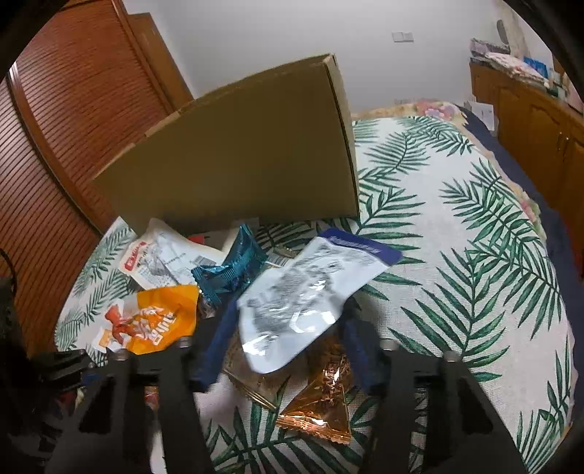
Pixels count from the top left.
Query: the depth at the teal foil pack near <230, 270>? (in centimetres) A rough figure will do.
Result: The camera is 14 centimetres from the teal foil pack near <230, 270>.
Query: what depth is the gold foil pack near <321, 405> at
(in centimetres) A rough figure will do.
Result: Around 8 centimetres.
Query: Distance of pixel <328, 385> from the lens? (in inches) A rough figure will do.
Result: Approximately 4 inches.
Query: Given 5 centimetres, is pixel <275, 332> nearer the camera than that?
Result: nope
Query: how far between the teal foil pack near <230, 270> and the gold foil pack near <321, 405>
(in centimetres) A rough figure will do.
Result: Roughly 10 centimetres.
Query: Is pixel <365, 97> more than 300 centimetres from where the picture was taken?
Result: nope
